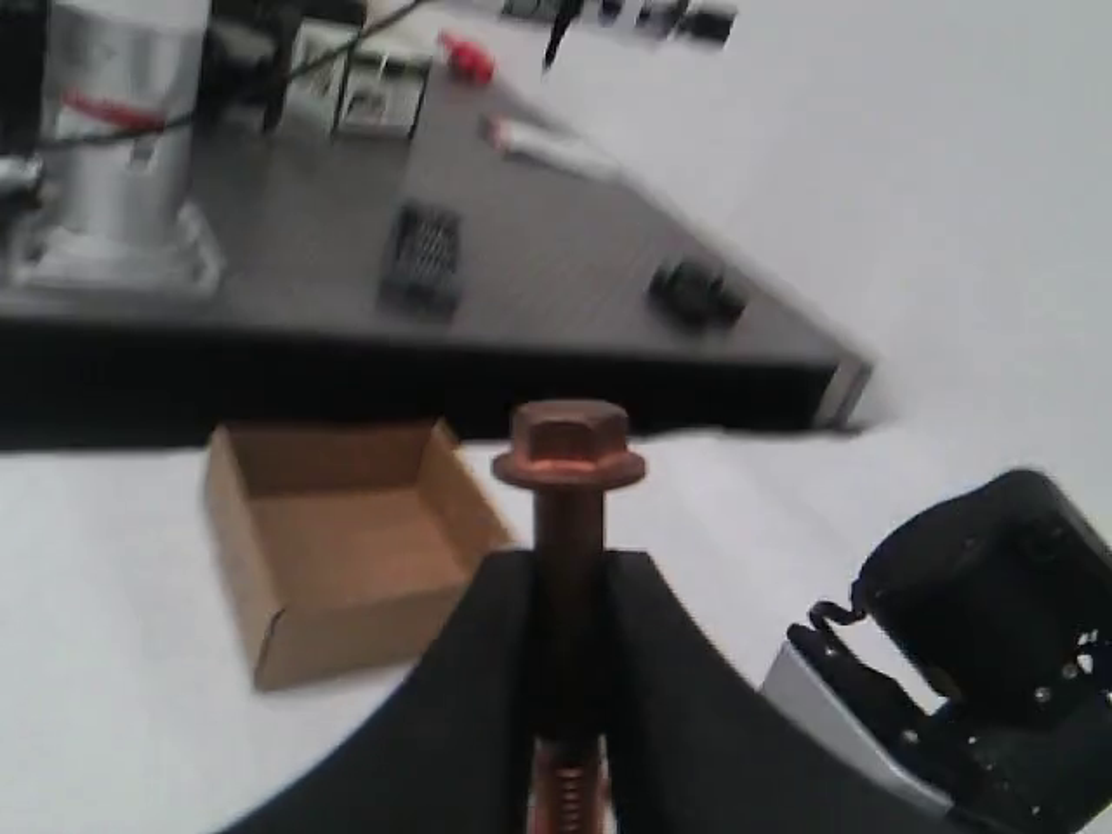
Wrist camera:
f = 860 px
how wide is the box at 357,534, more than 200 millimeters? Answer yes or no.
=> No.
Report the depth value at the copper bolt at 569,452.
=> 107 millimeters.
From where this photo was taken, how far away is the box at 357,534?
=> 526 millimeters.
